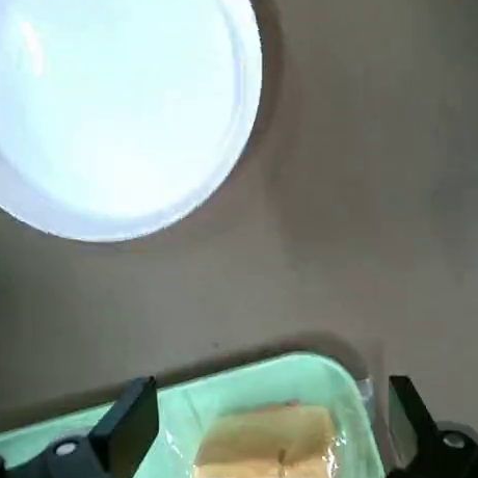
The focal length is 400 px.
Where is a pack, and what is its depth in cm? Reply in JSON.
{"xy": [266, 445], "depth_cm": 21.8}
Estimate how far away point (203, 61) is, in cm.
22.0
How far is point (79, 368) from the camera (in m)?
0.246
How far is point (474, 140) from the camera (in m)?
0.226
